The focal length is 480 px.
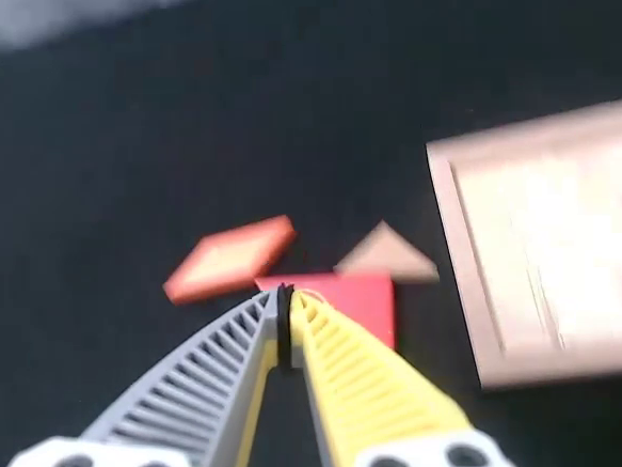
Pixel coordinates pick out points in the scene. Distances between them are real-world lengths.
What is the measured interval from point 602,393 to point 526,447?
0.117 feet

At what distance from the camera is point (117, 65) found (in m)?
0.393

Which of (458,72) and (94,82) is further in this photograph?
(94,82)

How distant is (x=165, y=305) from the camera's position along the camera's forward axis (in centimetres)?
26.6

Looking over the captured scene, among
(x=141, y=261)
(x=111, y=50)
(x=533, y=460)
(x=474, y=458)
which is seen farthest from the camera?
(x=111, y=50)

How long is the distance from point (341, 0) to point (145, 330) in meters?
0.263

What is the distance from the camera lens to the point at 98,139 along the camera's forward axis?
1.159ft

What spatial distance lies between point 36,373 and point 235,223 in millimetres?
135

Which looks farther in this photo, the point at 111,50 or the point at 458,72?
the point at 111,50

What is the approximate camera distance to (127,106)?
0.363m

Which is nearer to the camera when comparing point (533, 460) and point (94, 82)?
point (533, 460)

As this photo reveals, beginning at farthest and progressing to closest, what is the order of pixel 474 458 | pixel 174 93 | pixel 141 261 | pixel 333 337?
pixel 174 93
pixel 141 261
pixel 333 337
pixel 474 458

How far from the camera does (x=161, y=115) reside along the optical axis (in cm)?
34.6

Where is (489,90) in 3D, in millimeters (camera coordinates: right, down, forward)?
(100, -80, 273)

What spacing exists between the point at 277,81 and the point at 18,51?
0.293 metres

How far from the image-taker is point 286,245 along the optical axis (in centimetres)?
26.2

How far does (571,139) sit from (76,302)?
0.931ft

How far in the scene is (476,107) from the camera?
0.884 ft

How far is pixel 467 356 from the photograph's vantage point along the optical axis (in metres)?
0.208

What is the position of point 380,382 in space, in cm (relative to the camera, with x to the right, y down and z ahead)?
(1.3, 2.9, 9.5)

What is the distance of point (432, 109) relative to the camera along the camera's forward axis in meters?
0.278

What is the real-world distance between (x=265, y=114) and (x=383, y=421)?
25.9 cm

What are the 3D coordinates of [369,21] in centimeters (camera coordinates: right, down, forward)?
(4.0, -14.4, 33.1)
